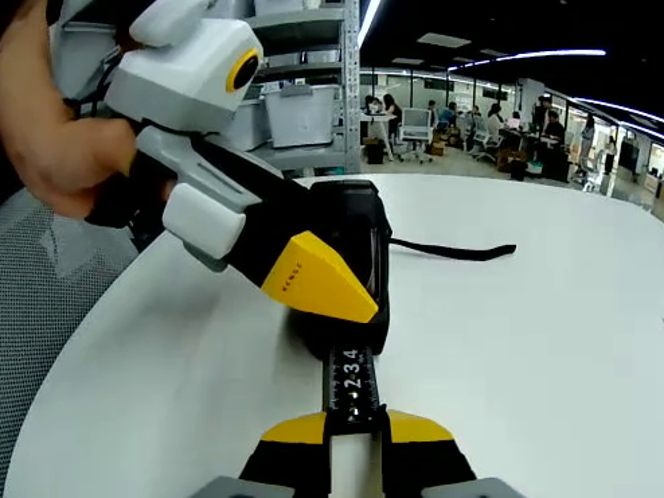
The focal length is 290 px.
Q: What depth does the camera see point (445, 163) at in metres?
A: About 4.03 metres.
Q: What depth does the camera see the short blade near (351, 373) at in metres?
A: About 0.13 metres.
Q: What depth does the camera see point (329, 69) at in metres?
A: About 1.84 metres.
Q: What depth does the camera see point (364, 89) at in metres?
A: About 5.34 metres.
Q: What depth does the camera see point (160, 434) at in metres?
A: About 0.11 metres.
Q: What depth does the camera see point (484, 61) at in metres?
A: About 4.53 metres.
Q: depth of point (495, 144)
Measure in metres.
A: About 4.20 metres.
